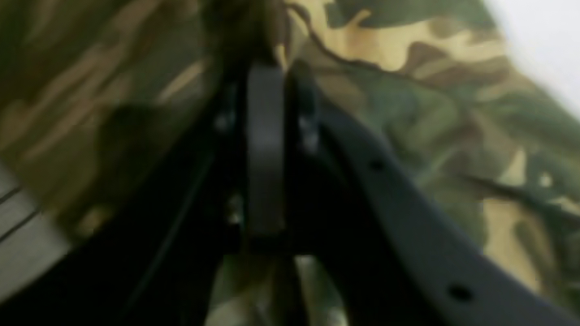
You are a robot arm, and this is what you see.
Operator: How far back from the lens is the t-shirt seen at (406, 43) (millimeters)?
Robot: 194
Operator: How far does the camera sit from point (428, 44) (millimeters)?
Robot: 194
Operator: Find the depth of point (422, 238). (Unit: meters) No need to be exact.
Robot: 0.07
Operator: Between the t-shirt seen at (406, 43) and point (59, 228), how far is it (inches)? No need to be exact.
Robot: 8
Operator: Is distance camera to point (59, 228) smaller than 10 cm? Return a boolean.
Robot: false
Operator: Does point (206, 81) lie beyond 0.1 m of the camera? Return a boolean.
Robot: true
